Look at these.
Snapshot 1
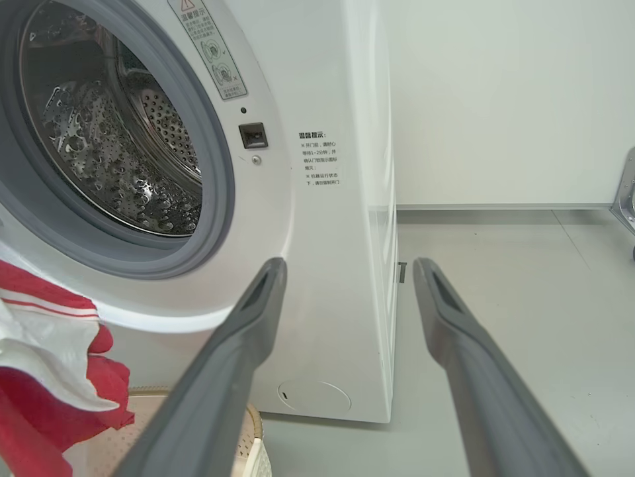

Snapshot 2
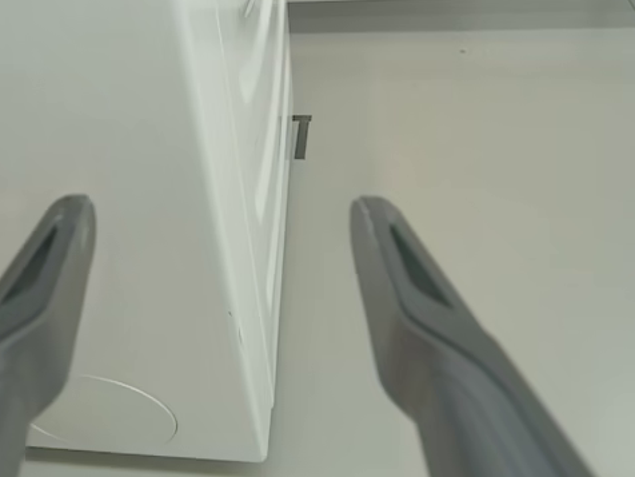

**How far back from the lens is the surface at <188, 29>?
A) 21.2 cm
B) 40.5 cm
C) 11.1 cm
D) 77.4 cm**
A) 21.2 cm

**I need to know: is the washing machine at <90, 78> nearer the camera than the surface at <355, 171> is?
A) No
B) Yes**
B) Yes

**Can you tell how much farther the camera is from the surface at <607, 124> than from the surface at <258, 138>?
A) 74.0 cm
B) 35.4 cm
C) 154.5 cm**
B) 35.4 cm

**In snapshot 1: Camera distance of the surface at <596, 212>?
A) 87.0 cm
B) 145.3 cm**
A) 87.0 cm

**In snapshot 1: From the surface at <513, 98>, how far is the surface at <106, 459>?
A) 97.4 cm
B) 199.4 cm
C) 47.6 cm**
A) 97.4 cm

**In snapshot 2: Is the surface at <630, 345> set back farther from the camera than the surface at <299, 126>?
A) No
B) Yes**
A) No

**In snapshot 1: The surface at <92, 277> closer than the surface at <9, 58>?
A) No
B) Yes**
A) No

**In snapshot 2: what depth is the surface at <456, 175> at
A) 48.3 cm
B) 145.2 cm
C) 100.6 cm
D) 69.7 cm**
D) 69.7 cm

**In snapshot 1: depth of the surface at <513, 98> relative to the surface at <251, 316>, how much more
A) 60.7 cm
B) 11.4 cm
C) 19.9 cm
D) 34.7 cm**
A) 60.7 cm

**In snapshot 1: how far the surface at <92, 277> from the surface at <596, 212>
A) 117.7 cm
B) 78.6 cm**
A) 117.7 cm

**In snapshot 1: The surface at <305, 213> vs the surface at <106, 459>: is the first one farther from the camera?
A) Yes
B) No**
B) No

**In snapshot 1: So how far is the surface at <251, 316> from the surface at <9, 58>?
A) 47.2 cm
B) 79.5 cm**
A) 47.2 cm

